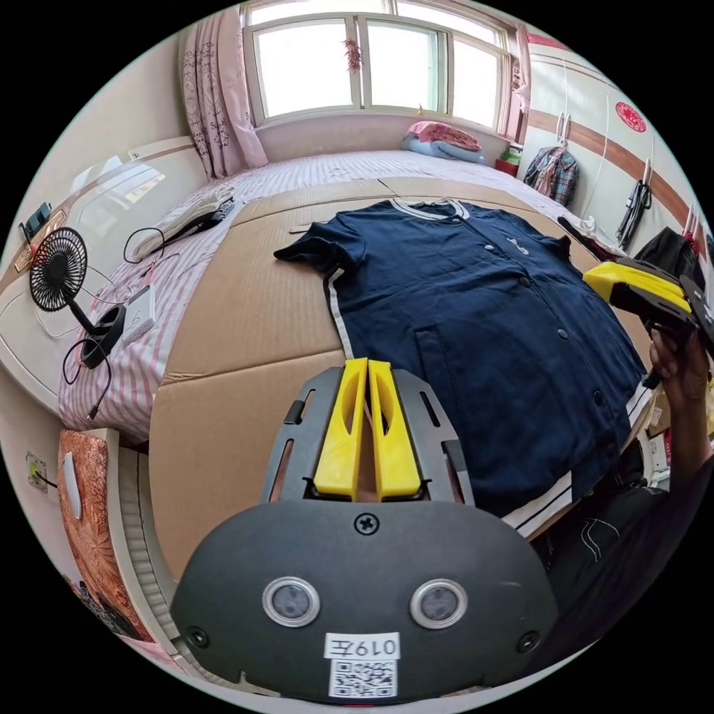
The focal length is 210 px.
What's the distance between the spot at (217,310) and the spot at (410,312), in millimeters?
378 millimeters.

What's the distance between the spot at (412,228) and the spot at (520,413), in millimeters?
496 millimeters.

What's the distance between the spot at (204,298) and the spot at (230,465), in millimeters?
385 millimeters.

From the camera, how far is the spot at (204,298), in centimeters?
39.5 centimeters.

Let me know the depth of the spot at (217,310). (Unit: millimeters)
366 millimeters.

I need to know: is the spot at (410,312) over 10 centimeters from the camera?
Yes.

